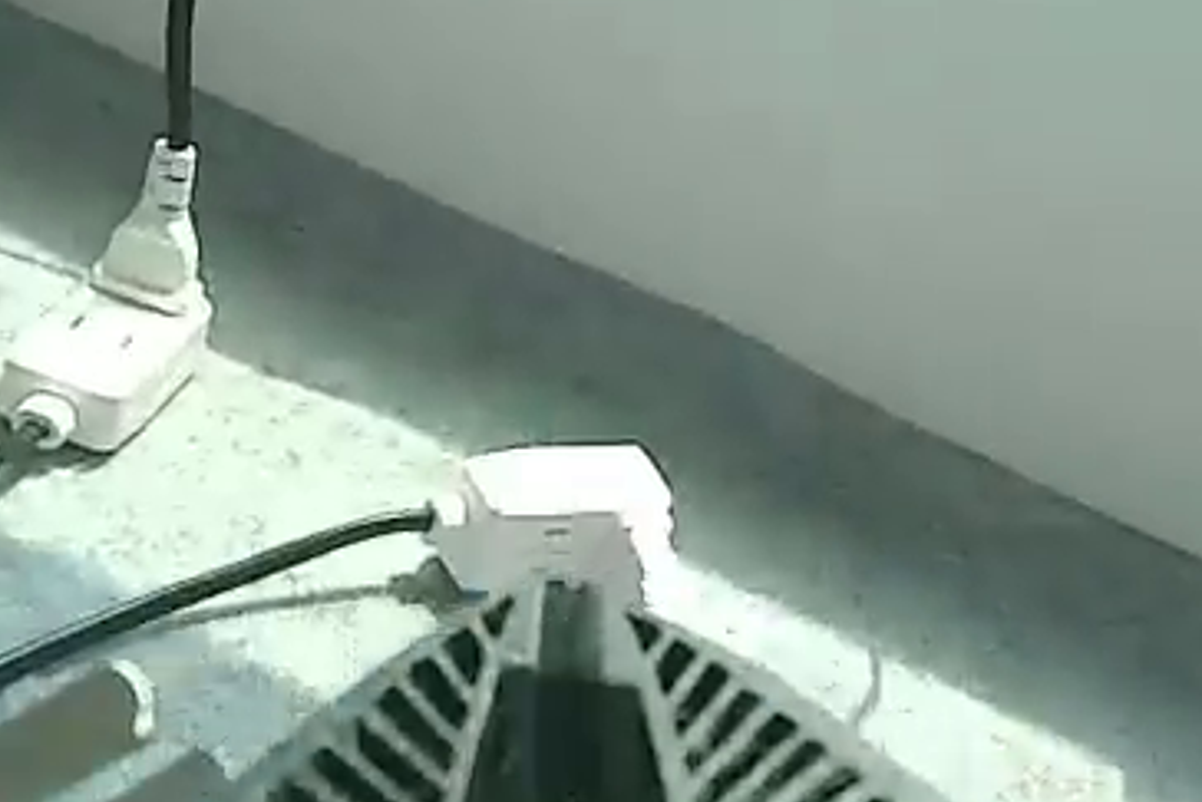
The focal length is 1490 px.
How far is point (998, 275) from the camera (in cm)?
44.2
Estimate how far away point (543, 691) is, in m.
0.108
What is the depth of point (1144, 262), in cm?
42.8
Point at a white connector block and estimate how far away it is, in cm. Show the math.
Pixel: (90, 374)
Endpoints: (61, 312), (157, 407)
Size in pixels = sqrt((157 - 61)**2 + (407 - 312)**2) = 135 px
Real size ~ 3.0 cm
Depth = focal length * real size / size in pixels = 1490 * 3.0 / 135 = 33.1 cm
